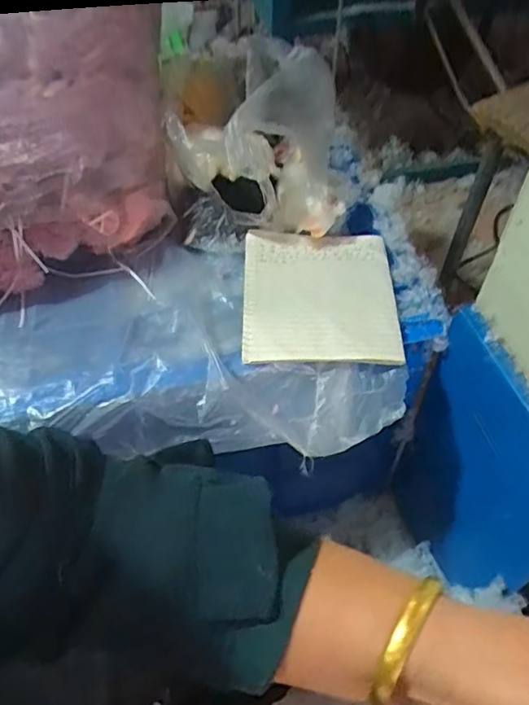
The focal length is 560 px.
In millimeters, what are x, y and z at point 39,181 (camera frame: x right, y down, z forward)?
(-239, -182, 593)

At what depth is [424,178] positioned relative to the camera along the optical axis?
1.60 meters

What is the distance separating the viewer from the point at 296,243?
0.69 m

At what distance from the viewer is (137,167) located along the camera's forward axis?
63.7 centimetres

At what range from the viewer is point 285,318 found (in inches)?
24.42

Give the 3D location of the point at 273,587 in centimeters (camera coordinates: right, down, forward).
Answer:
(0.4, 10.4, 24.8)

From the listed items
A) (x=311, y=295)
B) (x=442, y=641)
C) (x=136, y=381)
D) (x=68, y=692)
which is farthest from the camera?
(x=311, y=295)

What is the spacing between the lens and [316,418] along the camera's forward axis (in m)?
0.59

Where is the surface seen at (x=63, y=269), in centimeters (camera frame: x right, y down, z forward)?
(-24.6, -10.2, 68.1)

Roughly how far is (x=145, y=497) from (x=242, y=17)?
7.543 ft

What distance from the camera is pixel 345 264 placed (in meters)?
0.67

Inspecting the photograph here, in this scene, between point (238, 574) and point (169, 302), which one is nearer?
point (238, 574)

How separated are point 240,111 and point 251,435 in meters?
0.38

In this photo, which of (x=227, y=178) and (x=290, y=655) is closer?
(x=290, y=655)

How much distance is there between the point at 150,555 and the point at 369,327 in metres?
0.39

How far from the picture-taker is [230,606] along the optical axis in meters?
0.24

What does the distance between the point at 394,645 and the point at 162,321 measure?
0.47 metres

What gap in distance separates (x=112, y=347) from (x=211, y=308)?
117 millimetres

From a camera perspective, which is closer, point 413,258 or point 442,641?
point 442,641

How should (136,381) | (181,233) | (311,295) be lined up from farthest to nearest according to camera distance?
(181,233) > (311,295) > (136,381)

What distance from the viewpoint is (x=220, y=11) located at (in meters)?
1.96

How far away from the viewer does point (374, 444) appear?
2.649 feet

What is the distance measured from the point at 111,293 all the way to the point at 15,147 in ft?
0.60
